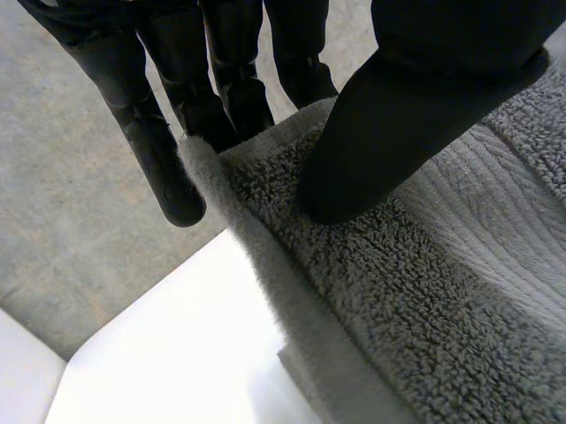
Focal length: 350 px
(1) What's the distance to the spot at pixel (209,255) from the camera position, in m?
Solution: I'd say 0.58 m.
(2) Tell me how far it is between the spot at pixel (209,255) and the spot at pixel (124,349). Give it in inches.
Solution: About 7 in.
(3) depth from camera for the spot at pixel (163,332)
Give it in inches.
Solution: 17 in from the camera.
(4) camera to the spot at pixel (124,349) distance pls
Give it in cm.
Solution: Close to 47 cm.
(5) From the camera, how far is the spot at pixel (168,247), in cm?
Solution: Looks like 61 cm.
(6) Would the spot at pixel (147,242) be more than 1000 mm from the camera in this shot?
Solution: no
